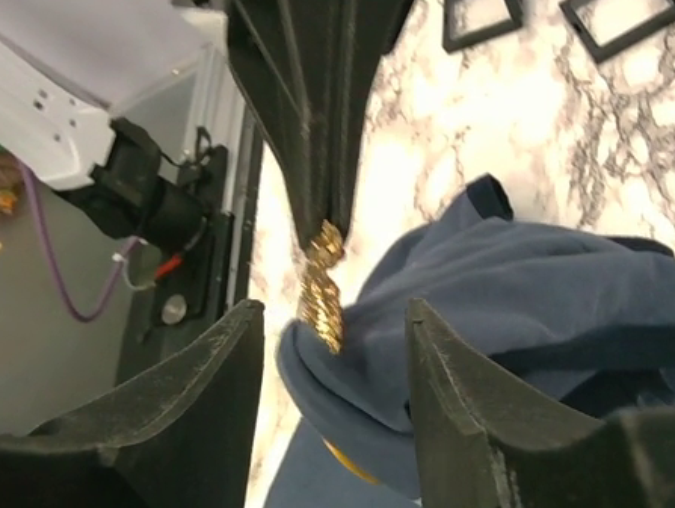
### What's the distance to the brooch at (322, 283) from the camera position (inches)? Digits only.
6.2

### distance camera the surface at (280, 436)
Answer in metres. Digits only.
0.452

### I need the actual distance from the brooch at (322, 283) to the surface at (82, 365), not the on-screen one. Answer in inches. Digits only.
21.9

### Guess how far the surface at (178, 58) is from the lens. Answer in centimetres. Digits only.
79.5

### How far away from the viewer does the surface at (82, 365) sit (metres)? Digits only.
0.635

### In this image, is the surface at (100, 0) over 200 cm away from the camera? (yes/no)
no

